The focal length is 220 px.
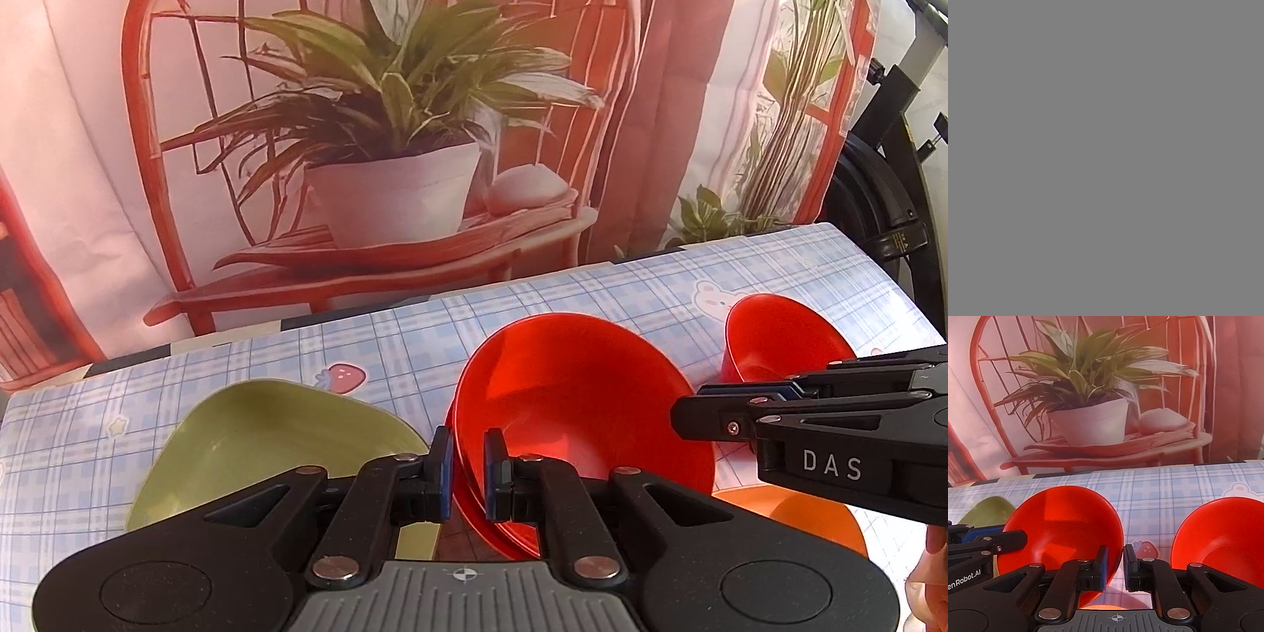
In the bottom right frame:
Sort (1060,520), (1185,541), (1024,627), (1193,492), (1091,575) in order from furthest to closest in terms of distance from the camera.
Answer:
(1193,492) → (1060,520) → (1185,541) → (1091,575) → (1024,627)

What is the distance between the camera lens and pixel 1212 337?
0.24m

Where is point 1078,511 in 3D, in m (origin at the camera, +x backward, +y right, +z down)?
(-0.183, -0.024, 0.031)

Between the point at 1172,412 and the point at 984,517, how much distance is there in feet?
1.14

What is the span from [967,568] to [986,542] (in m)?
0.04

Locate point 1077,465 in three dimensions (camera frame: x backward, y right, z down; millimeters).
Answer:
(-458, -61, -18)

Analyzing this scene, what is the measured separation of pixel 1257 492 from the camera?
22.3 cm

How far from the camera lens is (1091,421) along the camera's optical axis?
1.232ft

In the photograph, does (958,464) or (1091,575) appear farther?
(958,464)

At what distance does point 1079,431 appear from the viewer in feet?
1.30

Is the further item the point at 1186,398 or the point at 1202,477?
the point at 1186,398

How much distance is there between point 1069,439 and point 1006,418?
13.6 cm

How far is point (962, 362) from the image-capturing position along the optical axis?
30.0 centimetres

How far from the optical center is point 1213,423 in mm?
359

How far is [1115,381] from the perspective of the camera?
1.050 feet

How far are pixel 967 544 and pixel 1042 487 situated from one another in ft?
0.69

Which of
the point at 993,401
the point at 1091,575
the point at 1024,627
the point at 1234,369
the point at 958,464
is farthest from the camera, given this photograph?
the point at 958,464

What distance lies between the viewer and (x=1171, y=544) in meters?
0.21

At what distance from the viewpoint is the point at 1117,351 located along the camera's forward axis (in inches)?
11.23

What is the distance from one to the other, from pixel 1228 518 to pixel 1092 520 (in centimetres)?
12.2

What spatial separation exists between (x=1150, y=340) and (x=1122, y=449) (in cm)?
20.5

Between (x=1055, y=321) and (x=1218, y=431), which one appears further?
(x=1218, y=431)

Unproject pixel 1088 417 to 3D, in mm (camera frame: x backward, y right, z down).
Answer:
(-370, -31, -98)
